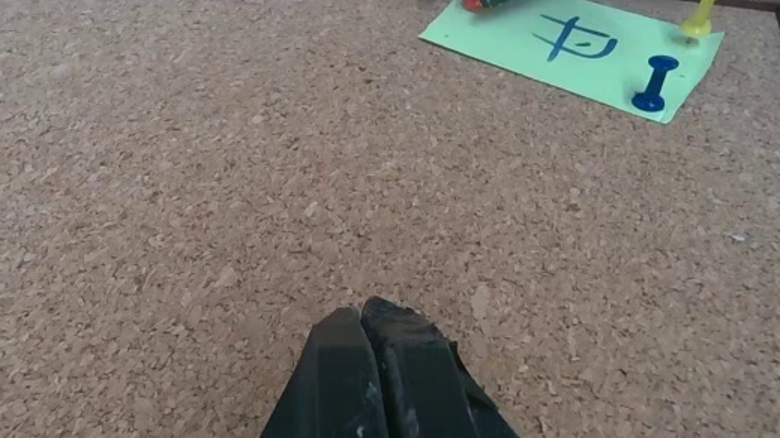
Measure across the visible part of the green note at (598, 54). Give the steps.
Physical size ≈ 7.6 cm
Edge pixels: (438, 15), (699, 79)
Apparent size = √((699 − 438)² + (79 − 15)²) = 269 px
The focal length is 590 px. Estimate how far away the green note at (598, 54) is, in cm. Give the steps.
Distance from the camera = focal length × physical size ÷ apparent size = 590 × 7.6 ÷ 269 = 16.7 cm
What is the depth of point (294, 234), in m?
0.123
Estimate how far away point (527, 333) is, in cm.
10.6
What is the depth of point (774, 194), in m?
0.129
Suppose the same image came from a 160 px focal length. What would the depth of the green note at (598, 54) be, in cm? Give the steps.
Distance from the camera = focal length × physical size ÷ apparent size = 160 × 7.6 ÷ 269 = 4.5 cm
